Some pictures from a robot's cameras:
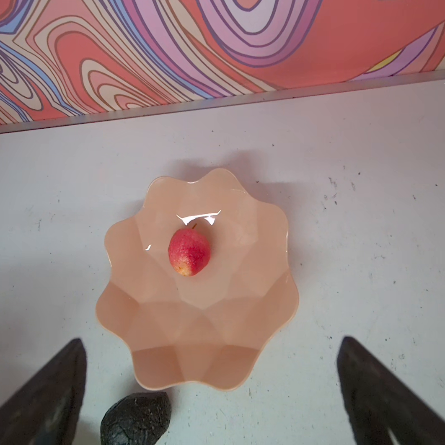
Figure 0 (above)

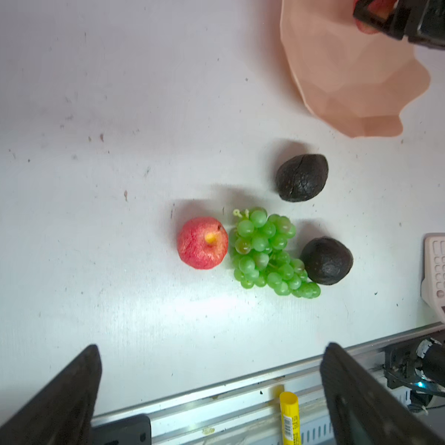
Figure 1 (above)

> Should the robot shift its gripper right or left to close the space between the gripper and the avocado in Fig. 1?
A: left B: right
B: right
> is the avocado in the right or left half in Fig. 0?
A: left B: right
A: left
